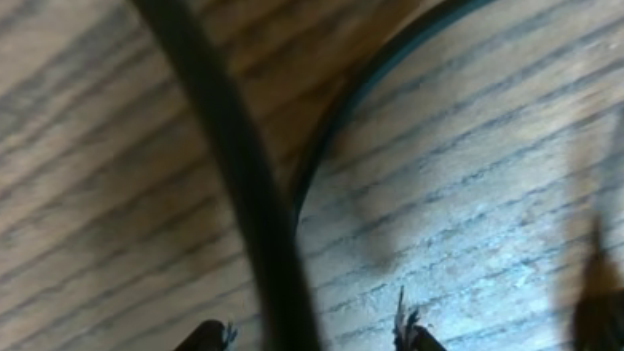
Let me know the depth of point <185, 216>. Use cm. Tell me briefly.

Looking through the camera, point <185, 216> is about 10.7 centimetres away.

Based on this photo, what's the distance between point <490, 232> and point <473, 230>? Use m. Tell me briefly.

The straight-line distance between point <490, 232> and point <473, 230> is 0.004 metres.

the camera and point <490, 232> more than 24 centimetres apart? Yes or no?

no

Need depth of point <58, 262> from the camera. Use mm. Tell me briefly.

The camera sees point <58, 262> at a depth of 113 millimetres.

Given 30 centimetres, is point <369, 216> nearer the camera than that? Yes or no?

yes

